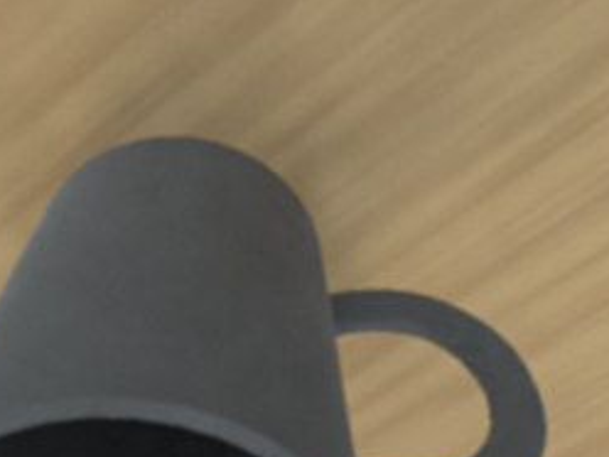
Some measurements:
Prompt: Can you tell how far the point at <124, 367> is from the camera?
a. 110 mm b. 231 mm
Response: a.

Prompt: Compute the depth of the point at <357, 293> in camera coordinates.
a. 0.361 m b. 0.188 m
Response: b.

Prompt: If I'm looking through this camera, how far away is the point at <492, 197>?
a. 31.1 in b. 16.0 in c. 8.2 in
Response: c.

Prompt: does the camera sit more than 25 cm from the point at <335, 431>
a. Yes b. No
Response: b.

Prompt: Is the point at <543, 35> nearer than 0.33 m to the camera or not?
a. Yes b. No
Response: a.

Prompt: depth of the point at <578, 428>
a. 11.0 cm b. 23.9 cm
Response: b.

